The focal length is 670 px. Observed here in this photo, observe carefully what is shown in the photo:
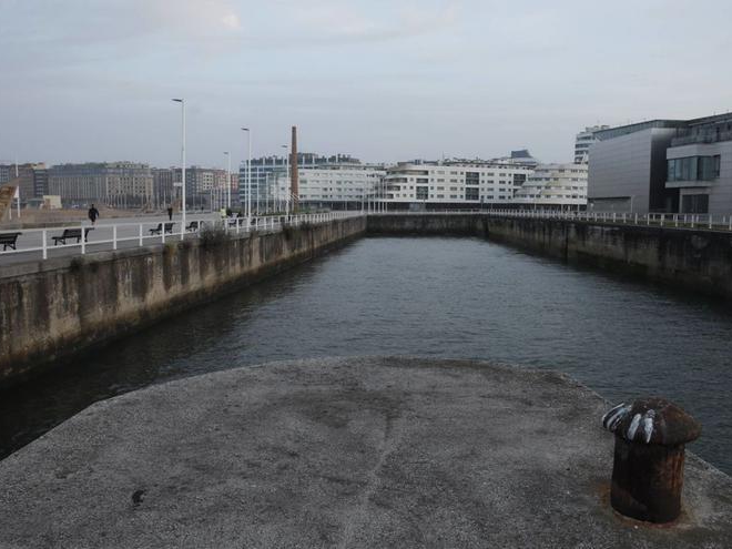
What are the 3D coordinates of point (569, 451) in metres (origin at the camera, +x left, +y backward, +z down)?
(-2.78, -9.11, 2.43)

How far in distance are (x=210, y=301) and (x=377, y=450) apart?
2429cm

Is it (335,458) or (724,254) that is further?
(724,254)

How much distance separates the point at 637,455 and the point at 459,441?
3.00 metres

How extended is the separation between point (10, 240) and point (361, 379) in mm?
13407

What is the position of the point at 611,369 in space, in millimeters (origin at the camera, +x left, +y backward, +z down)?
(-6880, -18610, 2673)

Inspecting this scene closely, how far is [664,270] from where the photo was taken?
4193 cm

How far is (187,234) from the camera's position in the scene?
117 feet

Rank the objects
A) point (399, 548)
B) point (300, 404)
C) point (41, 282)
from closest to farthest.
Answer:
point (399, 548) < point (300, 404) < point (41, 282)

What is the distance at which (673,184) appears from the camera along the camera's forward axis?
70.6m

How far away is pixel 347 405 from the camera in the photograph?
1133 cm

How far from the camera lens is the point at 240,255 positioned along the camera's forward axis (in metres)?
38.1

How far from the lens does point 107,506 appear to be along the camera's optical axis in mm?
7659

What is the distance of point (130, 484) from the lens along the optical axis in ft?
27.1

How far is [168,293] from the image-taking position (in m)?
27.4

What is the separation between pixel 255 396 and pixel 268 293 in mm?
24174

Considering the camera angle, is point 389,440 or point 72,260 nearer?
point 389,440

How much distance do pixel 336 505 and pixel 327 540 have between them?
750mm

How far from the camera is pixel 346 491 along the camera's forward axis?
791 centimetres

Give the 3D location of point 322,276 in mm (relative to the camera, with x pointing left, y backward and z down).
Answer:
(2859, -44297, 150)

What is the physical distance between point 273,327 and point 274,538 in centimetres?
1846

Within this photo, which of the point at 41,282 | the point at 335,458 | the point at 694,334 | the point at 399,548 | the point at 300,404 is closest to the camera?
the point at 399,548
